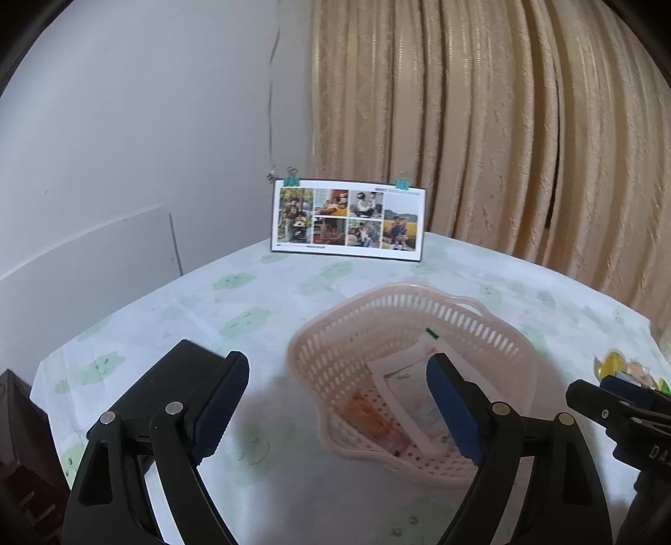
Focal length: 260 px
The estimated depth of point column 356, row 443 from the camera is 0.107m.
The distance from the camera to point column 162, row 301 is 0.317m.
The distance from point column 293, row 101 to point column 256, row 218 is 0.565m.
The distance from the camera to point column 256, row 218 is 1.011m.
